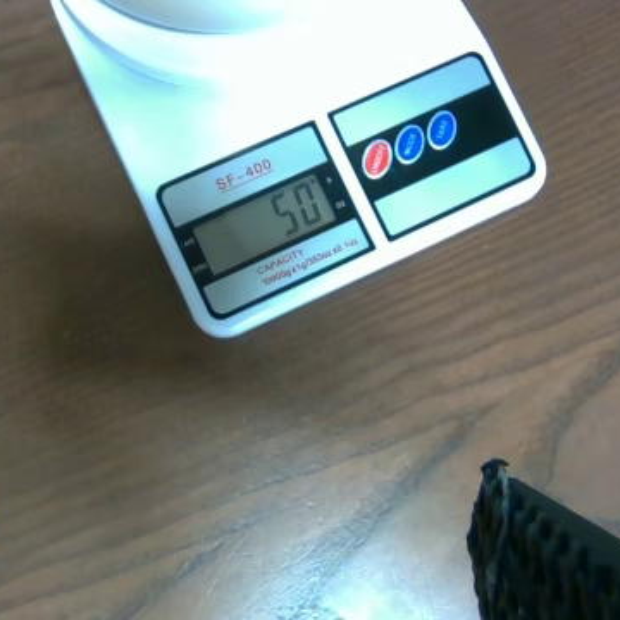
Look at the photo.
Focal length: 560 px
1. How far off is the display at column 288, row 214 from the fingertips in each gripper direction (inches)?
That's 0.8 inches to the right, 0.4 inches up and 5.4 inches forward.
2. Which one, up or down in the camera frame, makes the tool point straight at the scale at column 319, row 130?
Shift up, then it points at the scale at column 319, row 130.
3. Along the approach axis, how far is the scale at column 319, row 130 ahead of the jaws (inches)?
Roughly 6.1 inches.
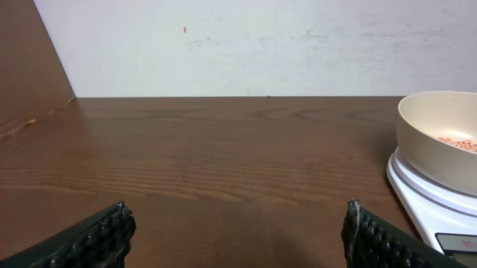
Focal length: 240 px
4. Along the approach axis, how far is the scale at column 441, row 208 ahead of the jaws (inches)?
Roughly 5.2 inches.
